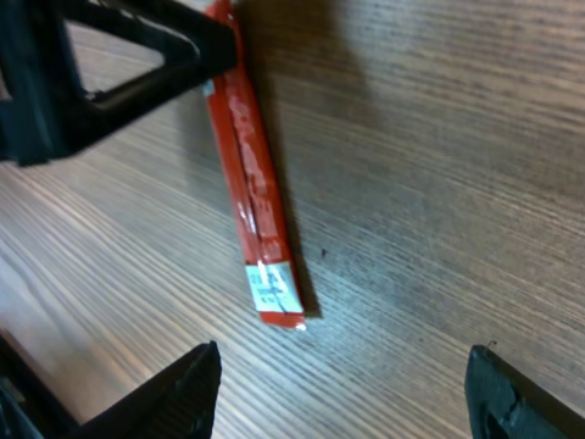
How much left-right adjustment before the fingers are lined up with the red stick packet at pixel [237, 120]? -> It comes to 0.05 metres left.
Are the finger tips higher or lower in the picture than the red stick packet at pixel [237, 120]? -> In the picture, the finger tips appear lower than the red stick packet at pixel [237, 120].
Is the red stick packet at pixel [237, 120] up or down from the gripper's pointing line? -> Move the gripper up.
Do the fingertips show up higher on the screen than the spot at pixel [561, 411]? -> Yes.
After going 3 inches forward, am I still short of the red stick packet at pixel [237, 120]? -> Yes.
